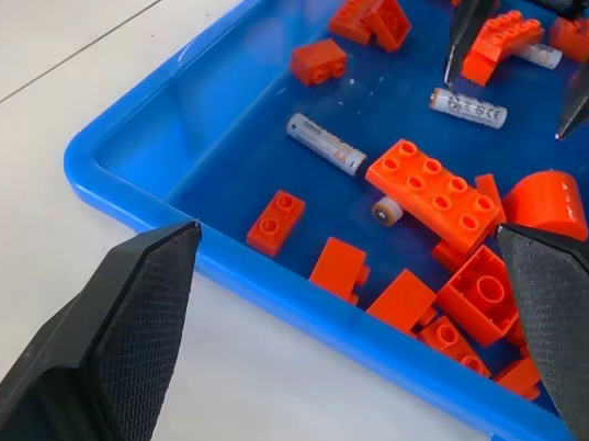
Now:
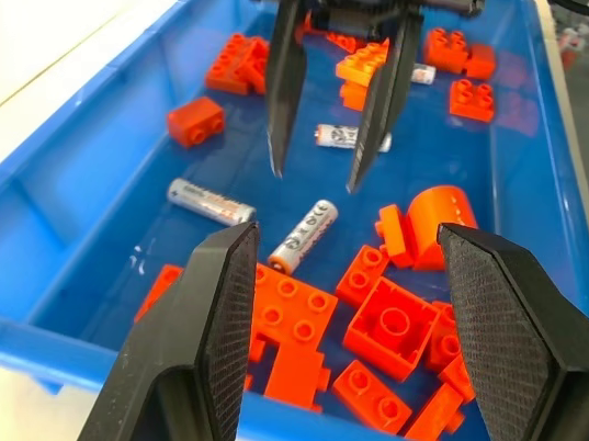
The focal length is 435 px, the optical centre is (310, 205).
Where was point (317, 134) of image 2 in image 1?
[433, 97]
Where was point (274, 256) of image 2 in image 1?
[380, 204]
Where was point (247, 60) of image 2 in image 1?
[376, 10]
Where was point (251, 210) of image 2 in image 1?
[363, 156]
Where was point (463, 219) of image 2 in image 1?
[572, 207]
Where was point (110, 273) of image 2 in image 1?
[226, 188]
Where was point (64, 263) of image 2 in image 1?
[189, 169]
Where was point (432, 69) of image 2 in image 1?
[559, 54]
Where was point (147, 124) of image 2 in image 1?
[276, 55]
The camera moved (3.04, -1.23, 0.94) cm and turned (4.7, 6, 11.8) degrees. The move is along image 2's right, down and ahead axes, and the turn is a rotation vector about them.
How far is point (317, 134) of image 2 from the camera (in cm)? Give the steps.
Same point in image 1: (433, 97)
Lens distortion: small
With the camera's turn undone = (433, 97) rotated by (-4.7, -6, -11.8) degrees = (364, 119)
Parallax in x = 364 - 317 = 47 px
Pixels from centre = 364 - 310 = 54 px
Depth = (focal length * move right - pixels from centre * move ahead) / parallax = (435 * 3.04 - 54 * 0.94) / 47 = (1322.4 - 50.76) / 47 = 1271.64 / 47 = 27.1 cm
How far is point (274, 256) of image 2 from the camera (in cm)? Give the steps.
Same point in image 1: (380, 204)
Lens distortion: small
With the camera's turn undone = (380, 204) rotated by (-4.7, -6, -11.8) degrees = (336, 230)
Parallax in x = 336 - 274 = 62 px
Pixels from centre = 336 - 310 = 26 px
Depth = (focal length * move right - pixels from centre * move ahead) / parallax = (435 * 3.04 - 26 * 0.94) / 62 = (1322.4 - 24.44) / 62 = 1297.96 / 62 = 20.9 cm
